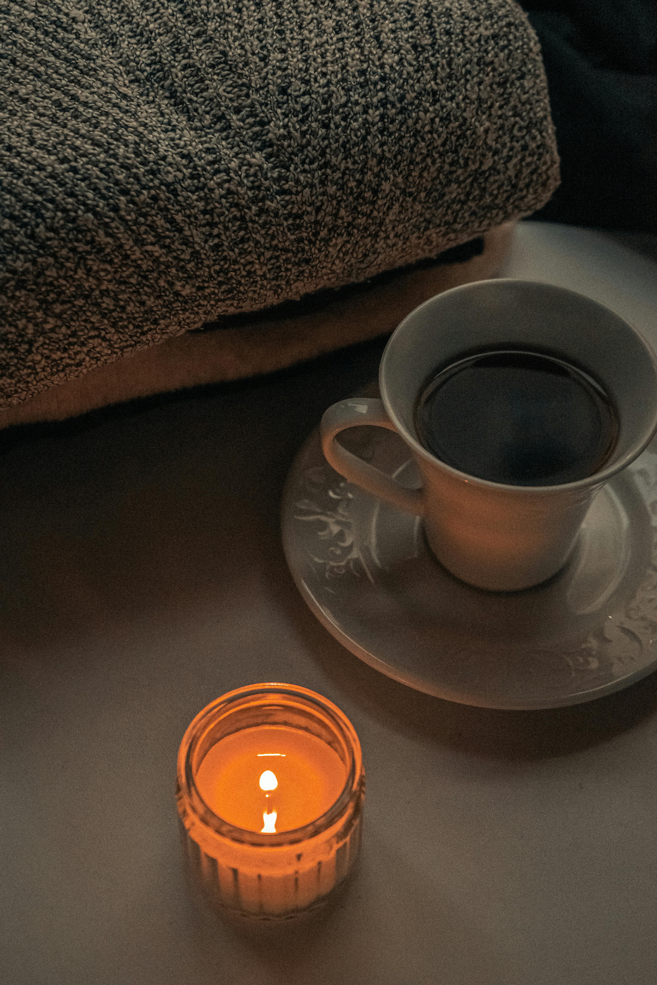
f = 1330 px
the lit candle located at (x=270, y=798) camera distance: 42 cm
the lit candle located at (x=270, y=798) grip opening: 6 cm
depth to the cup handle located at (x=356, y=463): 47 cm
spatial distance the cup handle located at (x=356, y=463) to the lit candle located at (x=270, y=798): 12 cm
